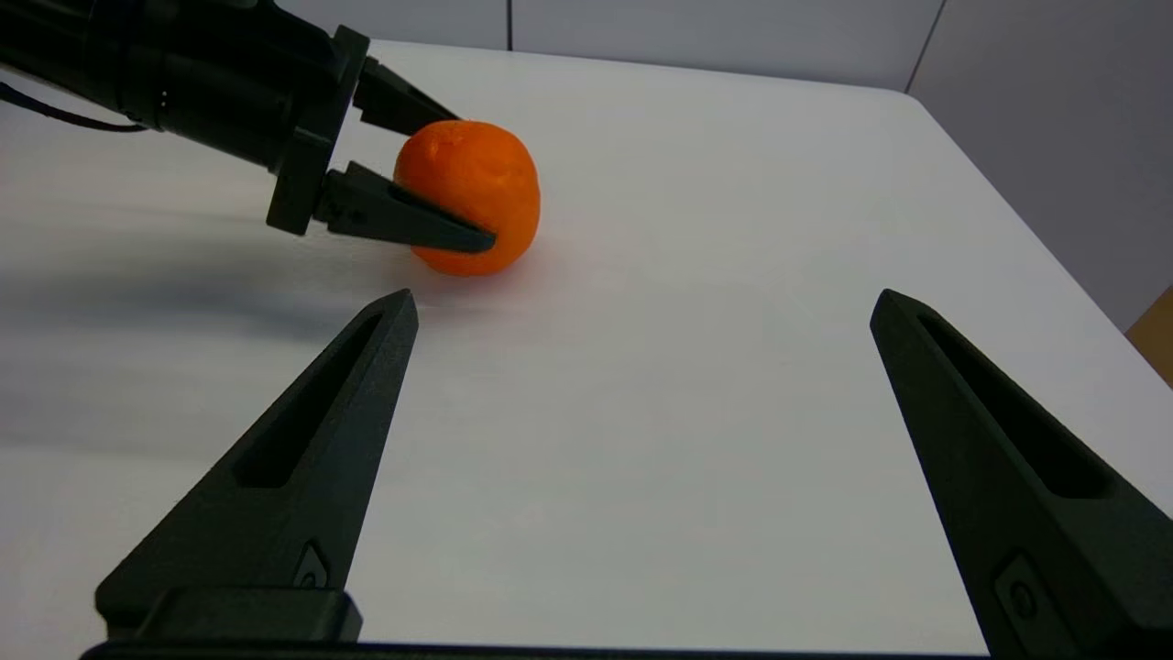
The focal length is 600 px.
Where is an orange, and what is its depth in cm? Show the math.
Pixel: (498, 173)
Edge pixels: (449, 119), (492, 274)
Size in the image = √((492 − 449)² + (274 − 119)²) = 161 px
Actual size ≈ 8.4 cm
Depth = focal length × actual size ÷ size in the image = 600 × 8.4 ÷ 161 = 31.3 cm
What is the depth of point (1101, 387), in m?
0.32
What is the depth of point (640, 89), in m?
0.56
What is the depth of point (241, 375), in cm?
29.8
